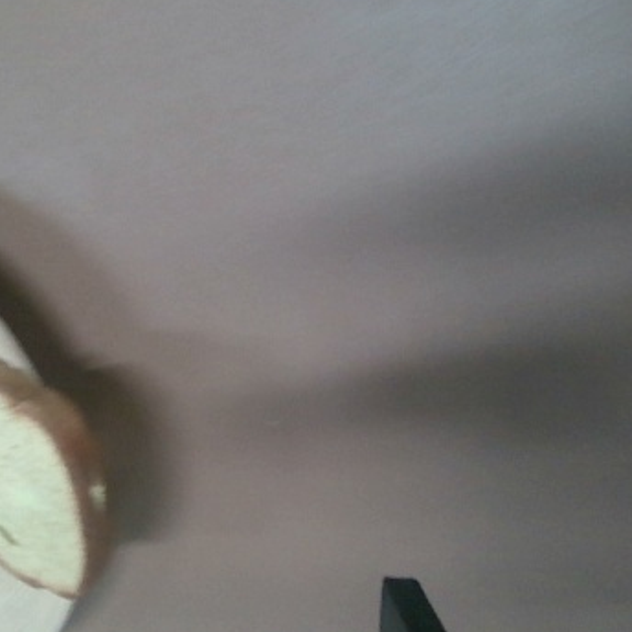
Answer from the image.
The fingertips would draw level with the bread after a forward move of 16 centimeters.
The bread lies to the gripper's left.
